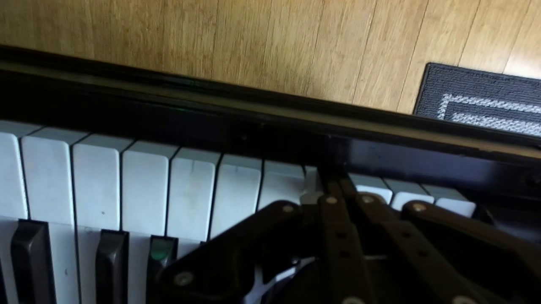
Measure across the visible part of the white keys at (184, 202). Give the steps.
True size ≈ 2.2 cm
Edges: (169, 200), (211, 206)
Size in pixels = √((211 - 169)² + (206 - 200)²) = 42 px
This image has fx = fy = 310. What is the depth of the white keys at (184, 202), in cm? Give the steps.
Depth = focal length · true size / size in pixels = 310 · 2.2 / 42 = 16.2 cm
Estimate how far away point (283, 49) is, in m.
0.893
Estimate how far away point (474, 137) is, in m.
0.211
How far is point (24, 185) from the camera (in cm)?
15.9
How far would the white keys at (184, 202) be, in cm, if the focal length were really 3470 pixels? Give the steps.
Depth = focal length · true size / size in pixels = 3470 · 2.2 / 42 = 181.8 cm
